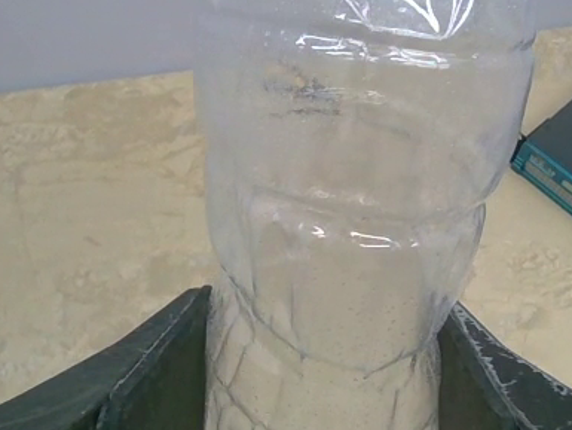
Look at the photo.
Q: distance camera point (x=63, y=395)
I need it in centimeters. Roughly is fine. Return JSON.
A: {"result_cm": 9}
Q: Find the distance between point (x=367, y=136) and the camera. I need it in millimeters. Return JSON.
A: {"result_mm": 130}
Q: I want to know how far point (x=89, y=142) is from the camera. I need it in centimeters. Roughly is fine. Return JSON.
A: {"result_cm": 63}
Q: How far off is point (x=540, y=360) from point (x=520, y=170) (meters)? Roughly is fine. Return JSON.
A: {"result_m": 0.20}
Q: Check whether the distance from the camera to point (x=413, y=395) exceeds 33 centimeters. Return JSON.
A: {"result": false}
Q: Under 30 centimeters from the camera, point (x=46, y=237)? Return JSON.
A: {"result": false}
